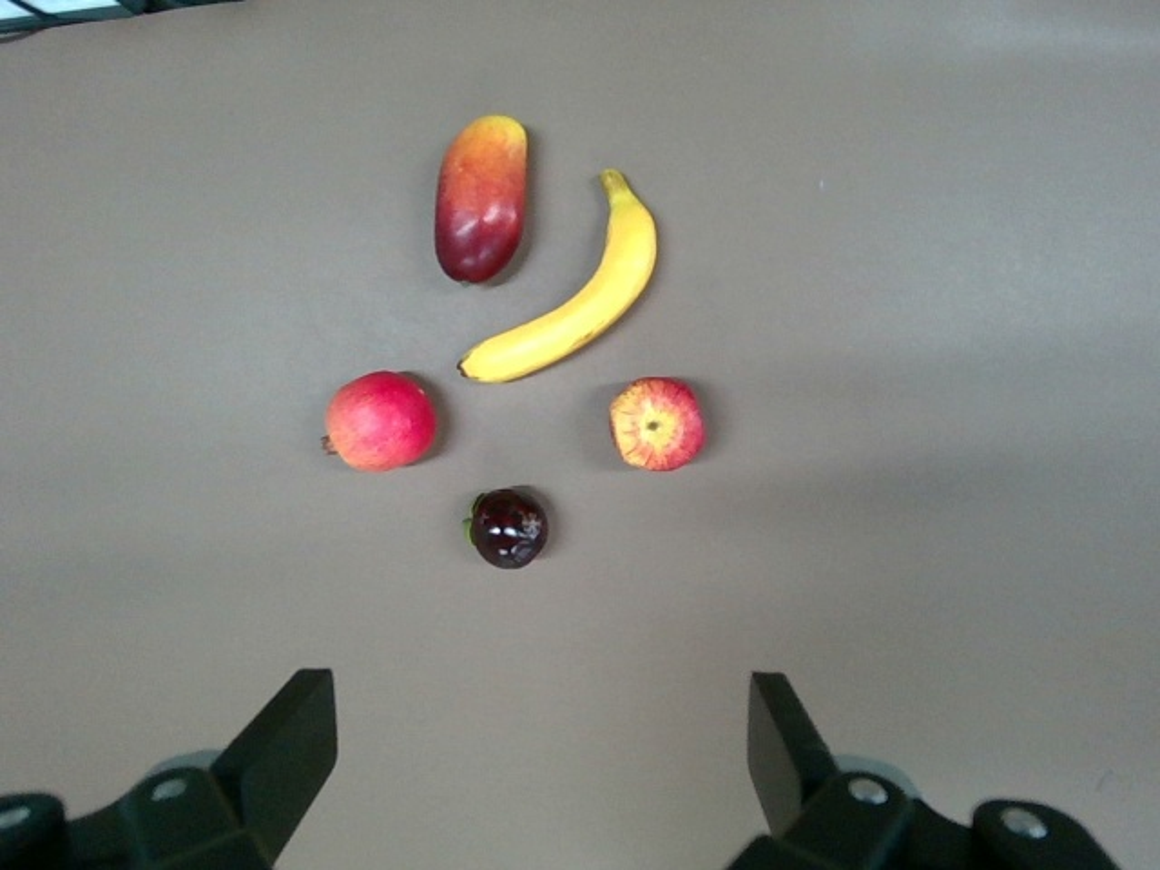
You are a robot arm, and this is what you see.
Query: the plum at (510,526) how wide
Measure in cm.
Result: 6.0 cm
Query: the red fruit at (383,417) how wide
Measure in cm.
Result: 8.1 cm
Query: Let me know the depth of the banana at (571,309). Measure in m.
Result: 0.515 m
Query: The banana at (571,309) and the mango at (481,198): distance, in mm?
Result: 100 mm
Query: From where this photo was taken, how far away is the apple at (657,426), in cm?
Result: 49.4 cm
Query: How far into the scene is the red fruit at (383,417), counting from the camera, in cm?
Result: 50.9 cm
